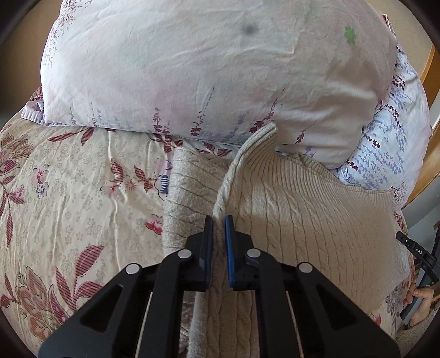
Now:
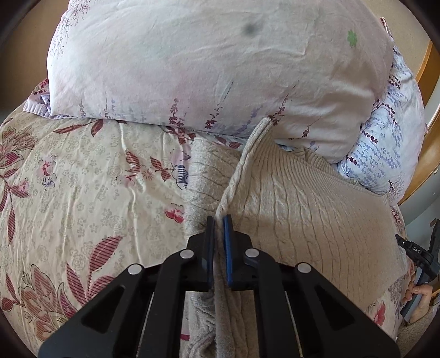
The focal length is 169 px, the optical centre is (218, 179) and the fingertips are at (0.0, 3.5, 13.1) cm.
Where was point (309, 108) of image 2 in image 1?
[302, 112]
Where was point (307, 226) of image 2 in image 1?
[298, 229]
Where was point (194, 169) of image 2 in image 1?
[174, 180]
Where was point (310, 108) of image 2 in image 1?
[304, 112]
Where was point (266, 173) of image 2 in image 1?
[256, 175]
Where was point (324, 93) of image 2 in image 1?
[319, 96]
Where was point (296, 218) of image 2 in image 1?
[288, 221]
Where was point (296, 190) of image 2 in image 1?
[286, 194]
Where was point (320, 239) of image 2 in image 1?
[310, 245]
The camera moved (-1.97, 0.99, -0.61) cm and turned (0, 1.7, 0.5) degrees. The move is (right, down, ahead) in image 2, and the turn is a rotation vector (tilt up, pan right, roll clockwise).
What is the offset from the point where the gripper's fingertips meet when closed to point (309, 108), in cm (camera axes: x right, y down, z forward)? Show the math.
Match in image 1: (302, 112)
Lens distortion: too large to triangulate
Estimated depth ≈ 15.5 cm
Right of the camera ≈ 10.0 cm
Down from the camera ≈ -7.9 cm
Offset = (right, down, depth) − fingertips = (10.0, -7.9, 15.5) − (0.0, 3.5, 13.1) = (10.0, -11.4, 2.4) cm
Is that point where the fingertips would close? no
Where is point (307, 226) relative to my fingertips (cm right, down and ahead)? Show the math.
Match in image 1: (298, 229)
Lens distortion: too large to triangulate
Estimated depth ≈ 14.5 cm
Right of the camera ≈ 8.7 cm
Down from the camera ≈ 4.5 cm
Offset = (right, down, depth) − fingertips = (8.7, 4.5, 14.5) − (0.0, 3.5, 13.1) = (8.7, 1.0, 1.4) cm
Is that point where the fingertips would close? no
